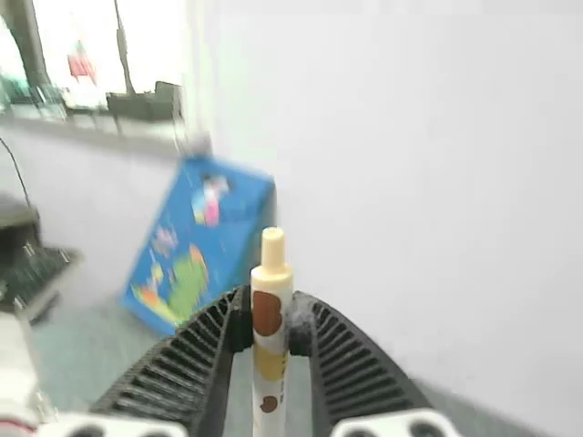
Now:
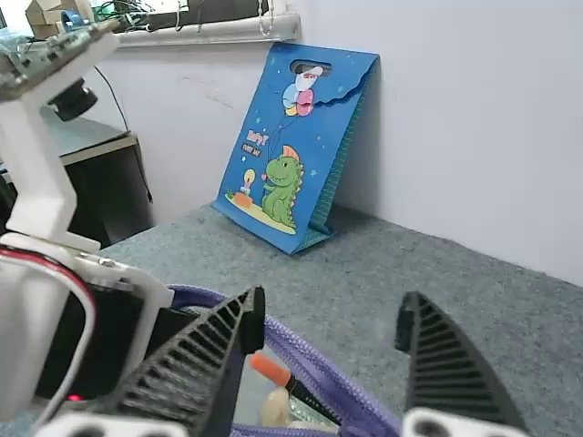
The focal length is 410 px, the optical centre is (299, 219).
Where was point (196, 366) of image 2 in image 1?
on the gripper
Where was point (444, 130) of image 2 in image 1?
[326, 249]
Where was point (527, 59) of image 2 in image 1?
[382, 208]
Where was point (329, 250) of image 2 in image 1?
hidden
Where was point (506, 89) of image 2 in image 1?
[369, 226]
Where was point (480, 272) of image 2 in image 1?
hidden
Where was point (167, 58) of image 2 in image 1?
[81, 148]
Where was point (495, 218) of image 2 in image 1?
[365, 322]
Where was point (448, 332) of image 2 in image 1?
on the gripper
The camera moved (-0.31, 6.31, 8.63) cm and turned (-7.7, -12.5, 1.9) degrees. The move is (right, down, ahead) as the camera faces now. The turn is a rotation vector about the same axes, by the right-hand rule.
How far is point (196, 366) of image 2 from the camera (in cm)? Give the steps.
In image 1: it moves with the camera, so can't triangulate
Depth ≈ 9.6 cm
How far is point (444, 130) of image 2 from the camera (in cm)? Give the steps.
In image 1: (326, 249)
Lens distortion: small
Without the rotation = (326, 249) rotated by (7.7, 12.5, -1.9) degrees = (419, 191)
Parallax in y = 191 - 130 = 61 px
Pixels from centre = 191 - 219 = -28 px
Depth = (focal length × move down - pixels from centre × move ahead) / parallax = (410 × 6.31 - (-28) × 8.63) / 61 = (2587.1 - (-241.64)) / 61 = 2828.74 / 61 = 46.4 cm
